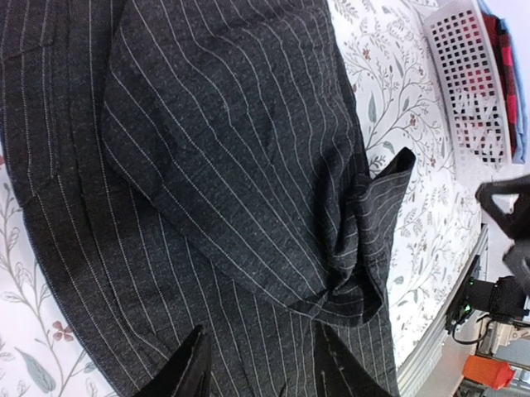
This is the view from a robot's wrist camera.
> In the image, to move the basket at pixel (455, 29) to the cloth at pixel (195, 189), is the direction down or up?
Down.
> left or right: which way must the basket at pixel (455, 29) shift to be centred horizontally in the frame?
Left.
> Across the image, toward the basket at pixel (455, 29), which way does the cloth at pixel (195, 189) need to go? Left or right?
Right.
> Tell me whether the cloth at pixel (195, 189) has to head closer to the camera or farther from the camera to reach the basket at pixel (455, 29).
Farther.
